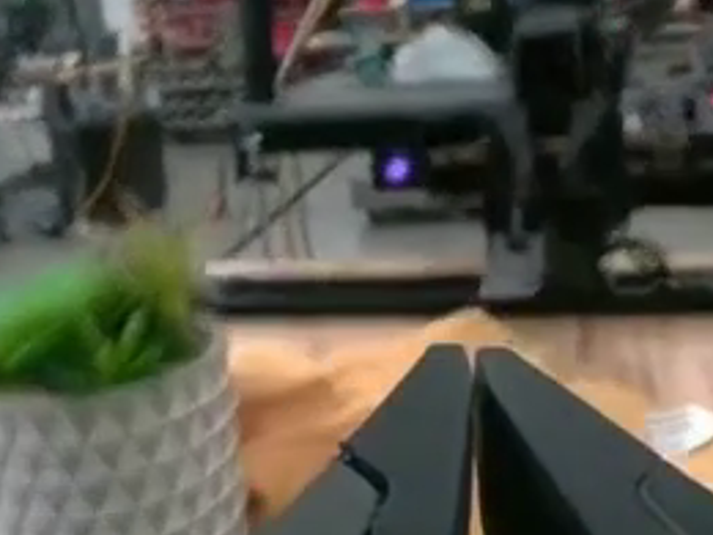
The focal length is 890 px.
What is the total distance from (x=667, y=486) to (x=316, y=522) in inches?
1.08

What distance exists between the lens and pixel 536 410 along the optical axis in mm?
85

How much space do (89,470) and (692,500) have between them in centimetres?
36.8

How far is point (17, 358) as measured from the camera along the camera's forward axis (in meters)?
0.40

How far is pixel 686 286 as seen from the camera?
0.59m

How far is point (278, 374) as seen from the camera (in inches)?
19.43

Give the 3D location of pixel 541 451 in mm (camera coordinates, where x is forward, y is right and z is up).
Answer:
(76, 16, -16)

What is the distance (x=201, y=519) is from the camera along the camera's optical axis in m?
0.43

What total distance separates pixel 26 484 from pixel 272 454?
0.422 ft

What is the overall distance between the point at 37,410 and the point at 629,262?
428 millimetres

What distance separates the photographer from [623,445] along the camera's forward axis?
3.02 inches

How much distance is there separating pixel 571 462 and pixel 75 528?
0.38 meters

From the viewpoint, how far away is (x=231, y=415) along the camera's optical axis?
1.470ft

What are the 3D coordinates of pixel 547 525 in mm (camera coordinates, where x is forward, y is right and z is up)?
(72, 16, -21)

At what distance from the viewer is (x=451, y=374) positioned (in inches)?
3.78

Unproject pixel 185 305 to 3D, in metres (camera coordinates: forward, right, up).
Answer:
(0.424, -0.080, -0.018)

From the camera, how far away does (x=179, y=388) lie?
408 millimetres

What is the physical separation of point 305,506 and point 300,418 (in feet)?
1.40
